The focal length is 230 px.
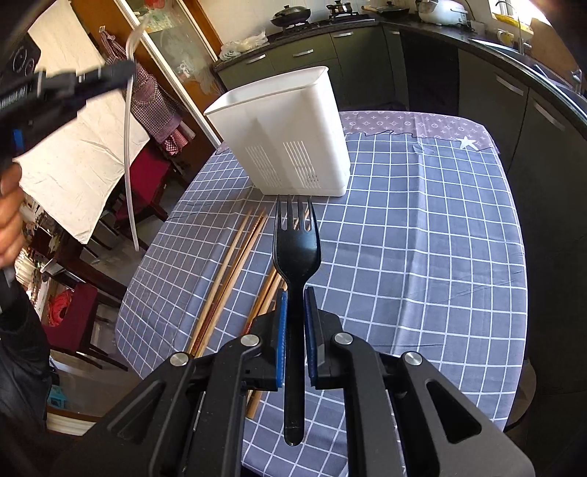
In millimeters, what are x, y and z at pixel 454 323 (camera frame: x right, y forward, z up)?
(155, 164, -77)

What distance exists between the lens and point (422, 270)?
204mm

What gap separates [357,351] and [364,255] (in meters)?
0.18

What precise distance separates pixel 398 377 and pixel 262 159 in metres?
0.27

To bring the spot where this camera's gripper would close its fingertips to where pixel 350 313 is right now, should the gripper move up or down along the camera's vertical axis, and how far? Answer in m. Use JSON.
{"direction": "down", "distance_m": 0.034}

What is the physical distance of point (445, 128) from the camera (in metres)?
0.29

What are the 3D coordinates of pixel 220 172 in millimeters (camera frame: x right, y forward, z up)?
(-148, 439, 144)

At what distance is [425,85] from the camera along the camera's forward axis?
90.1 centimetres

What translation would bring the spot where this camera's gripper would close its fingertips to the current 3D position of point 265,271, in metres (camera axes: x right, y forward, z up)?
(-0.032, 0.142, 0.001)

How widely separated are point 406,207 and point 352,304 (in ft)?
0.44

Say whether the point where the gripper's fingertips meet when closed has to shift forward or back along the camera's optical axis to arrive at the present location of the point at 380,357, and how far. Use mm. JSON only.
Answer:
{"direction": "back", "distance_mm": 59}

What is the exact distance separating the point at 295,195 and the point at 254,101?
0.511 ft

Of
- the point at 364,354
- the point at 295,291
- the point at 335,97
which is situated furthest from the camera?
the point at 335,97

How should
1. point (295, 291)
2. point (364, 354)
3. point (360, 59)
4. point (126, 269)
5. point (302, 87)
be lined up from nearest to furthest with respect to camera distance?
1. point (364, 354)
2. point (295, 291)
3. point (302, 87)
4. point (360, 59)
5. point (126, 269)

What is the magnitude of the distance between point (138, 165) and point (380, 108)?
181.7cm

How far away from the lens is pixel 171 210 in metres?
1.82

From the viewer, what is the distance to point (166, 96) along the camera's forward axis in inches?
36.83

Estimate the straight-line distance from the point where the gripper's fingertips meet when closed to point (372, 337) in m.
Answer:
0.11

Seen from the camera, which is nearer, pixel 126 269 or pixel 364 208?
pixel 364 208

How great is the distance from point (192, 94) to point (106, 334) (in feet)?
6.36

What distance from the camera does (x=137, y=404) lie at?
0.04m

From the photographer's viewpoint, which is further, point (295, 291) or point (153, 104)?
point (153, 104)

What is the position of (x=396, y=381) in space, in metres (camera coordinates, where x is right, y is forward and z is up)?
(0.037, 0.062, -0.049)

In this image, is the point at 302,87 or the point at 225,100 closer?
the point at 302,87

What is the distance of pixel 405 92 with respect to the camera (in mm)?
1222

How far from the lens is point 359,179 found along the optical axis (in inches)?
11.69

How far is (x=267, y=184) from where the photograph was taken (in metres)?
0.31
